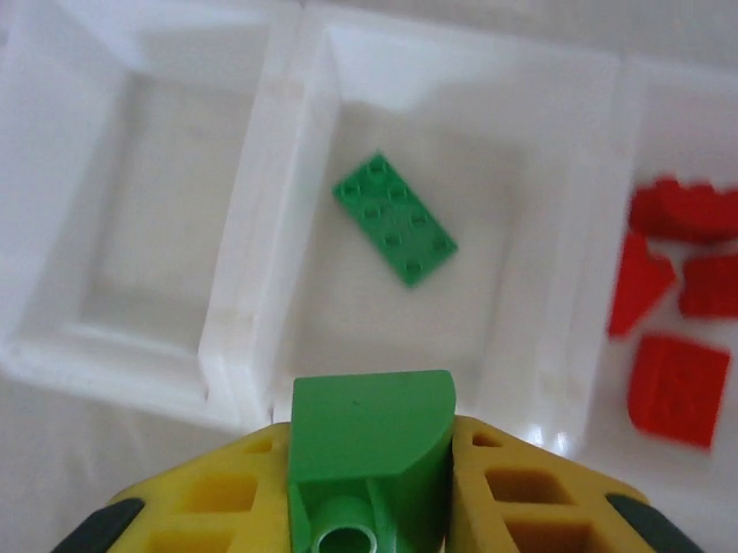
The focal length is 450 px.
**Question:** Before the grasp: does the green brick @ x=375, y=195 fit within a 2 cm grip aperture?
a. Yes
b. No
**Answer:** b

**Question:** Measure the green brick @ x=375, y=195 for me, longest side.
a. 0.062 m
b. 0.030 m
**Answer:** a

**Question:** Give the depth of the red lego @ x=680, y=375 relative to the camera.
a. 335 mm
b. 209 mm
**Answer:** b

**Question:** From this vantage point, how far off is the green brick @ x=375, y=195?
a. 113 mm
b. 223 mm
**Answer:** b

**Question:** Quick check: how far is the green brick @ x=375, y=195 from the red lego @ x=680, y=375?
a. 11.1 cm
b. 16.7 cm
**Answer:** b

